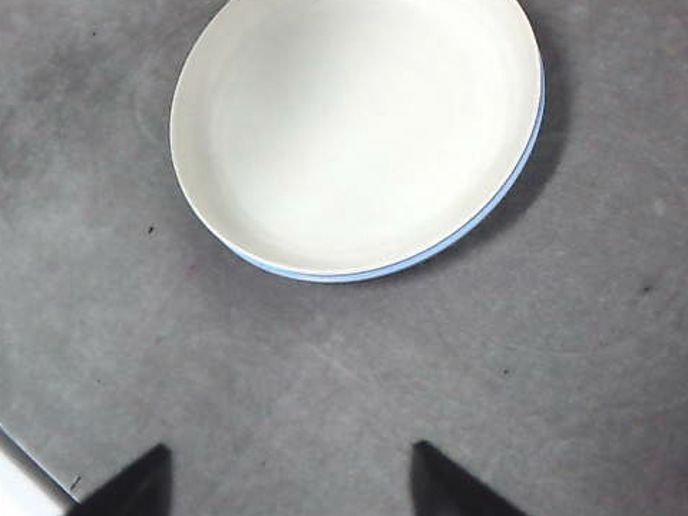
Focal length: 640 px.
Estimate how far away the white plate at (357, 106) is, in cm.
35.4
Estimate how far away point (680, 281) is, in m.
0.295
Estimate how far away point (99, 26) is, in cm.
48.2
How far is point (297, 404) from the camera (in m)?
0.340
